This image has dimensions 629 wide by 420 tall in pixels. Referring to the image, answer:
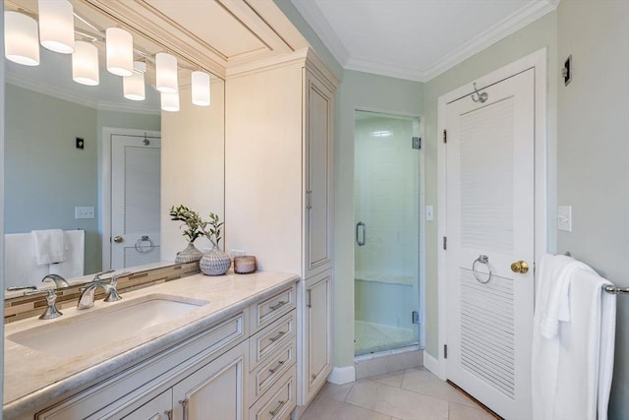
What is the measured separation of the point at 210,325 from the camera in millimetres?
1089

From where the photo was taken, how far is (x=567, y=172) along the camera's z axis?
56.9 inches

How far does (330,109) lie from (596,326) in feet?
5.93

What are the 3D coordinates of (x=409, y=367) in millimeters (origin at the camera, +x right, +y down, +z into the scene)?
(786, 1303, 2410)

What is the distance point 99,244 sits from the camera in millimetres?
1324

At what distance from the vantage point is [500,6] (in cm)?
167

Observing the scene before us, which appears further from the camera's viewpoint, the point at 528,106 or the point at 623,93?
the point at 528,106

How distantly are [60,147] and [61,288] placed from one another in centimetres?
58

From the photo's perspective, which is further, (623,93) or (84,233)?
(84,233)

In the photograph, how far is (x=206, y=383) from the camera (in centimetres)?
108

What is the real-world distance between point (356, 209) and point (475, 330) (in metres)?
1.39

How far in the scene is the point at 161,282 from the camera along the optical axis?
1.54 meters

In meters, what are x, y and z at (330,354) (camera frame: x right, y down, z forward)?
(0.12, 1.07, 2.16)

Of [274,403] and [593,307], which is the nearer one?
[593,307]

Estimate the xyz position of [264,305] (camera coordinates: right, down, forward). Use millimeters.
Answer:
(-247, 474, 1444)

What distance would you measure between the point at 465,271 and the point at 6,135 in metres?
2.52

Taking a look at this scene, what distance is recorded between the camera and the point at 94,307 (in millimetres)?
1136

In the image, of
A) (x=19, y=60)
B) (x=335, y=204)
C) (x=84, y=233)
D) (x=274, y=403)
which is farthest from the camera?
(x=335, y=204)

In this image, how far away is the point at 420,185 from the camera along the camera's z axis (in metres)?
2.48

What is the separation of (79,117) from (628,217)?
218 centimetres

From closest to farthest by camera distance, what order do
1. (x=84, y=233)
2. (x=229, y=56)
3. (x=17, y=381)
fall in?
(x=17, y=381), (x=84, y=233), (x=229, y=56)

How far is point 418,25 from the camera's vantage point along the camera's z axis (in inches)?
72.4

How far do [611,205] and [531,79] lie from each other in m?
0.95
